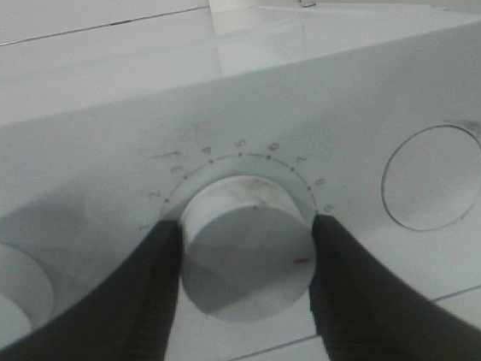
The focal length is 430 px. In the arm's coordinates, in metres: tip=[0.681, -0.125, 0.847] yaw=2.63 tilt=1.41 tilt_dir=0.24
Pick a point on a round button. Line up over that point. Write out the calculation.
Round button: at (435, 173)
Where the gripper would land: (239, 250)
Gap right in the picture ≈ -0.010 m (measured in the arm's xy plane; from this camera angle, the point appears right of the landing spot)
Gap up in the picture ≈ 0.000 m
Picture right, in the arm's axes = (cos(yaw), sin(yaw)) = (cos(2.63), sin(2.63)) = (-0.872, 0.490)
Picture up, in the arm's axes = (-sin(yaw), cos(yaw)) = (-0.490, -0.872)
Move = gap right * picture right + gap up * picture up = -0.010 * (-0.872, 0.490) + 0.000 * (-0.490, -0.872) = (0.009, -0.005) m
New position = tip + move = (0.681, -0.125) + (0.009, -0.005) = (0.690, -0.130) m
Distance to move = sqrt(0.009^2 + (-0.005)^2) = 0.010 m
Lined up already (within 0.02 m)? 0.010 < 0.02, so yes
